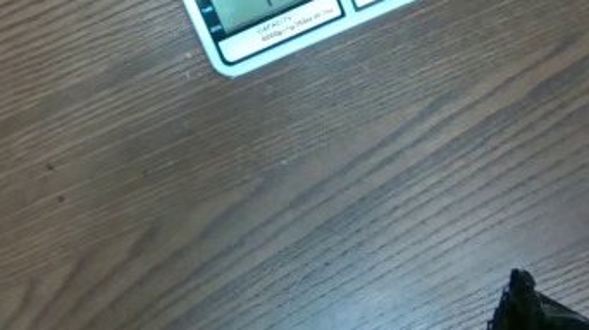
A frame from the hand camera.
- Along the viewing direction, how far away is pixel <484, 248> in mm?
- About 337 mm
- Along the viewing direction, how far away is pixel <367, 143> in mm?
- About 320 mm
- Along the viewing direction, how far away is pixel <543, 38> in mm?
- About 314 mm
- Along the viewing direction, how far away is pixel <233, 193> in mm?
- About 320 mm
- Along the viewing direction, how far away is pixel <458, 28> in mm?
- About 310 mm
